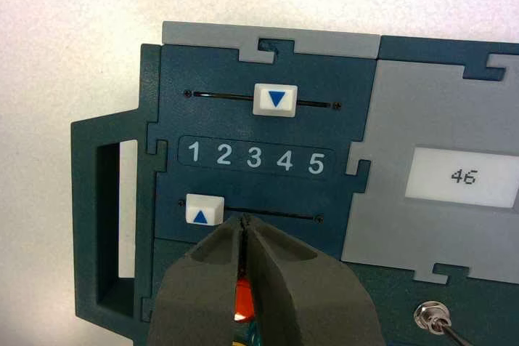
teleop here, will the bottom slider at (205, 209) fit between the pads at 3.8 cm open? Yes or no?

Yes.

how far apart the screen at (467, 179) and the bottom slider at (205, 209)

12.4 cm.

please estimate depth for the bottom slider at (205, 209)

14.9 cm.

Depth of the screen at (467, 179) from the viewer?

14.4 cm.

